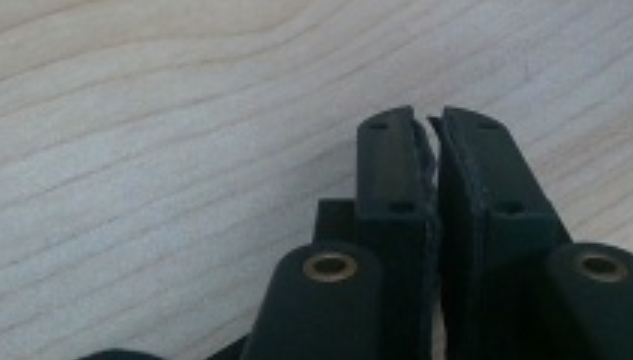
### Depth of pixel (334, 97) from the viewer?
4.8 inches

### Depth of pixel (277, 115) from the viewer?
4.7 inches

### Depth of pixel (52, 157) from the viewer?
4.7 inches

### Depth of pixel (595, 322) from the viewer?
2.4 inches

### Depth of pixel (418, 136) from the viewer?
3.8 inches

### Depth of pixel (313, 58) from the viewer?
4.9 inches

